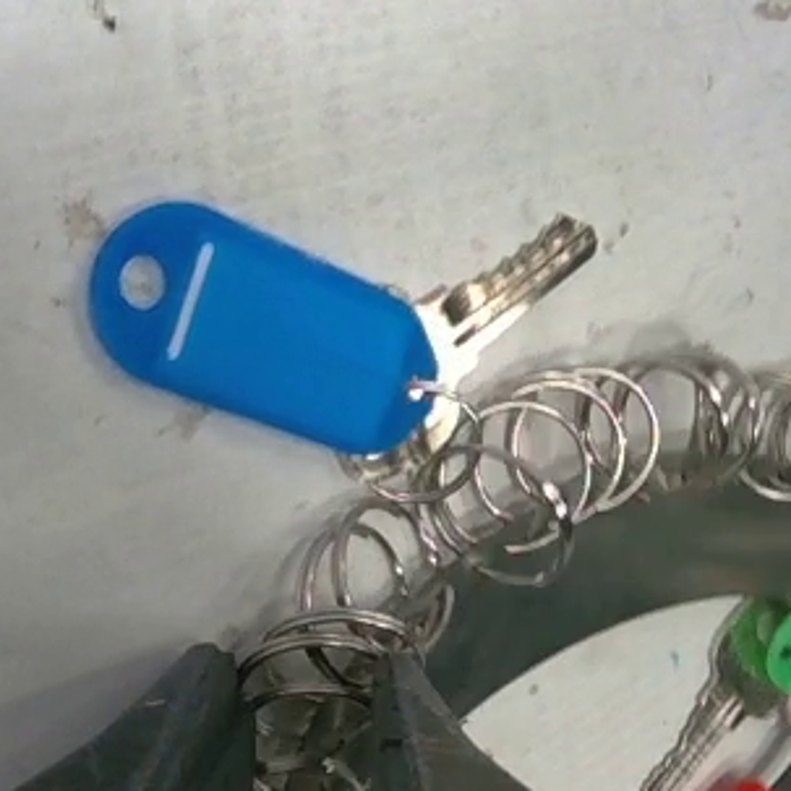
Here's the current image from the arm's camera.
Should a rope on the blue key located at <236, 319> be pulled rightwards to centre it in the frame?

Yes

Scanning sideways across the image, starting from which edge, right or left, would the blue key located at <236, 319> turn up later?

Right

